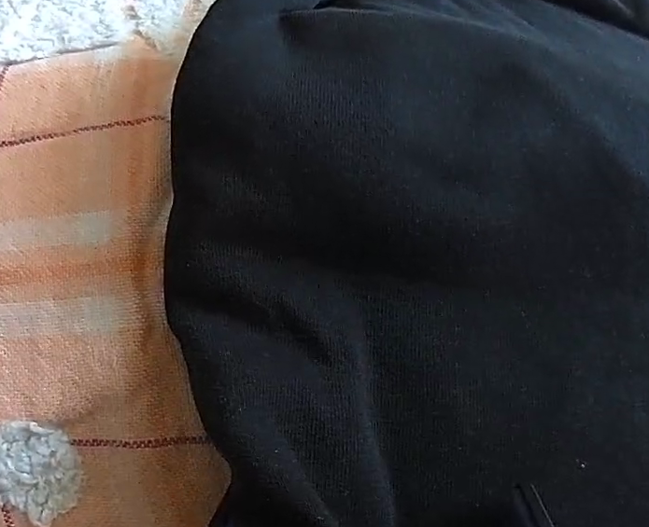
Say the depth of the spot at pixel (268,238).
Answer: The camera is 11.2 centimeters from the spot at pixel (268,238).
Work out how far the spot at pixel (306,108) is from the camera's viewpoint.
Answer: Around 11.6 centimeters.
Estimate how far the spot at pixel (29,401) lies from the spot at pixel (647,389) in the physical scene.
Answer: That's roughly 14.4 centimeters.
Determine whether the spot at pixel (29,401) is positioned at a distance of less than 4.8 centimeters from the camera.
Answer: no
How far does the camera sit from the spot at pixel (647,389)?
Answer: 12.6 centimeters or so.
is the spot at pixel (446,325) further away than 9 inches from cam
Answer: no
